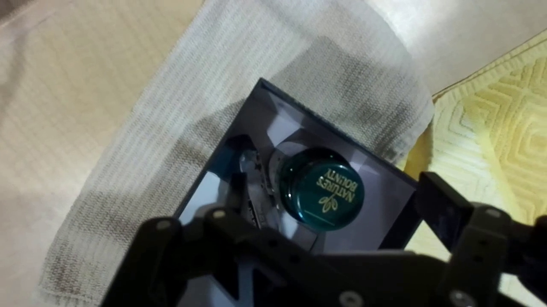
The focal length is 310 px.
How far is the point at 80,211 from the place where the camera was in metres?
0.267

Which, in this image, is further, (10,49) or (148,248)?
(10,49)

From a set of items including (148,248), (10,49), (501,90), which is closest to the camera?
(148,248)

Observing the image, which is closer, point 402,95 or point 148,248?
point 148,248

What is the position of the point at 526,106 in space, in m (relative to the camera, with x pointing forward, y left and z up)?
(0.289, -0.231, 0.044)

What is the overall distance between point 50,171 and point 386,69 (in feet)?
0.969

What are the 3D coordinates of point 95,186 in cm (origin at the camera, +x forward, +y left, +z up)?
(26.6, 15.3, -2.7)

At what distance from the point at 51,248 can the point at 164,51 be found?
0.640 ft

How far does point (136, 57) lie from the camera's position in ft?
0.846

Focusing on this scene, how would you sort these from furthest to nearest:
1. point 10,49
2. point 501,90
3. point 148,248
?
point 501,90
point 10,49
point 148,248

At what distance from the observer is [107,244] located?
26.8cm

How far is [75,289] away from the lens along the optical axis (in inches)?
10.72

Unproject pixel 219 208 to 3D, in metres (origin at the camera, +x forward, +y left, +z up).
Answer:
(0.117, 0.021, -0.020)

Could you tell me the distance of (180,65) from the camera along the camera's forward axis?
10.14 inches

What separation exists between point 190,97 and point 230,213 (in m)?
0.170

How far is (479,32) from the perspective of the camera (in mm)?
285

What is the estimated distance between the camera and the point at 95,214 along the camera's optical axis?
0.877 feet

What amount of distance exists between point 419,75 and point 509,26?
104 mm

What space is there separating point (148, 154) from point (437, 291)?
243mm

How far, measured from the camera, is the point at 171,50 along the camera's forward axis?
0.256 meters

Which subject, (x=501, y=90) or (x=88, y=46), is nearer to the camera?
(x=88, y=46)

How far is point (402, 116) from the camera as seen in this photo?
0.875 feet

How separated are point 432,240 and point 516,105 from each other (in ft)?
0.480
